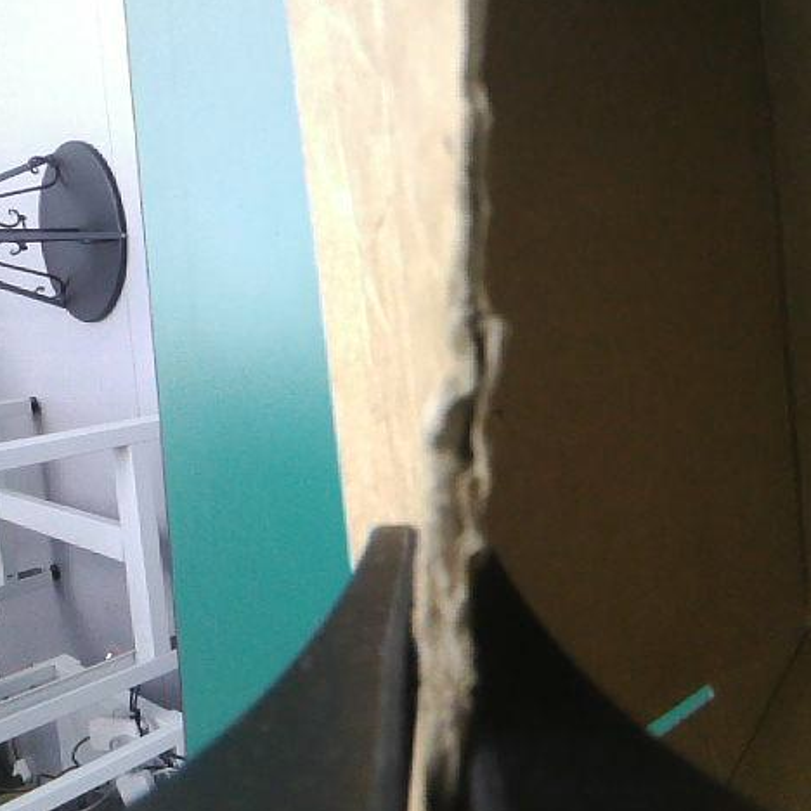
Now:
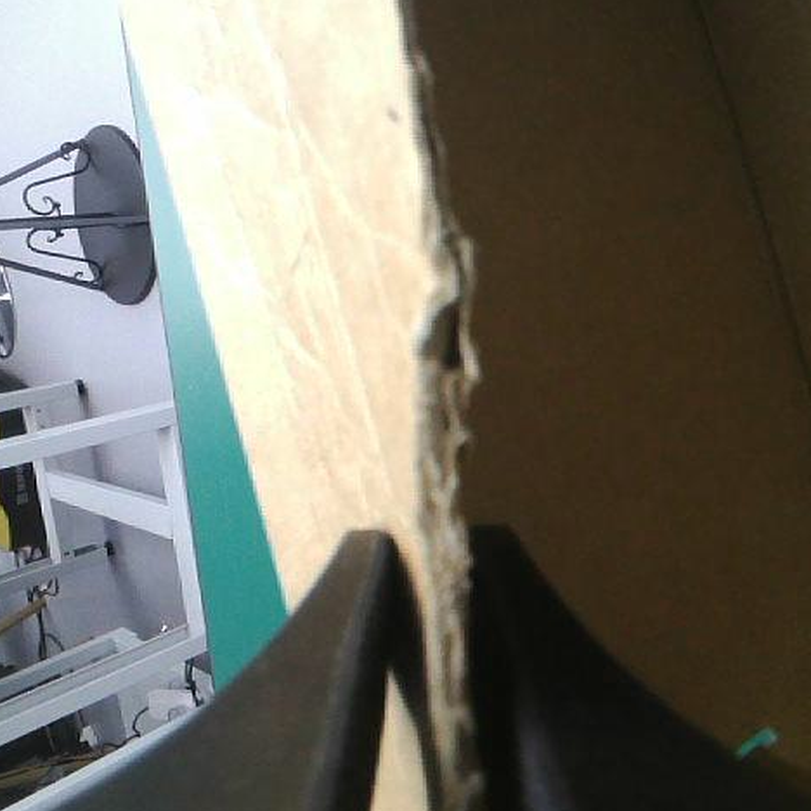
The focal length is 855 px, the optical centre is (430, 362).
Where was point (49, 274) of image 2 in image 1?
[10, 288]
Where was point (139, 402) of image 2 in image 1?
[95, 421]
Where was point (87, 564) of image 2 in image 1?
[30, 587]
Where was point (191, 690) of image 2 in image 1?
[135, 719]
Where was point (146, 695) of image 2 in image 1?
[87, 724]
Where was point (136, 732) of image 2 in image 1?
[75, 762]
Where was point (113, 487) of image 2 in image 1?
[64, 507]
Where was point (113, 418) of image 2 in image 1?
[69, 434]
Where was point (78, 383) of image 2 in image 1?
[32, 401]
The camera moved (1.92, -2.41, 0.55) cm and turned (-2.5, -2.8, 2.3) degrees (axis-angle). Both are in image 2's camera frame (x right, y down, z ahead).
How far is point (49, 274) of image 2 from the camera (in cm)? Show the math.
Match in image 1: (10, 288)
Lens distortion: small
Corrected for the turn = (10, 288) rotated by (2.5, 2.8, -2.3) degrees = (56, 268)
Parallax in x = 56 - 49 = 7 px, too small to triangulate
Depth ≈ 287.8 cm
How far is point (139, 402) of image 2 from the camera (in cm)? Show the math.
Match in image 1: (95, 421)
Lens distortion: small
Corrected for the turn = (95, 421) rotated by (2.5, 2.8, -2.3) degrees = (145, 395)
Parallax in y = 395 - 402 = -7 px, too small to triangulate
Depth ≈ 270.9 cm
